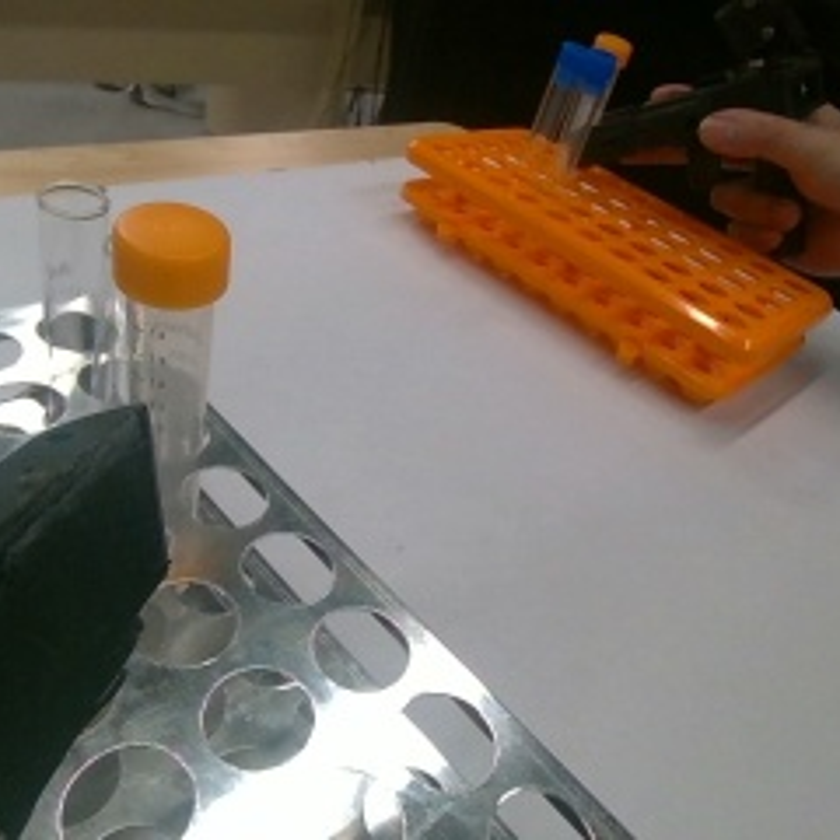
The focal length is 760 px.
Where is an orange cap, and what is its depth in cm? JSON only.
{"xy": [173, 239], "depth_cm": 13.9}
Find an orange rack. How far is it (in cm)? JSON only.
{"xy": [701, 313], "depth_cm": 36.9}
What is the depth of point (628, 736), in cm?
23.0
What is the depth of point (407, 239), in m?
0.46
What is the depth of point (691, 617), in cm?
27.5
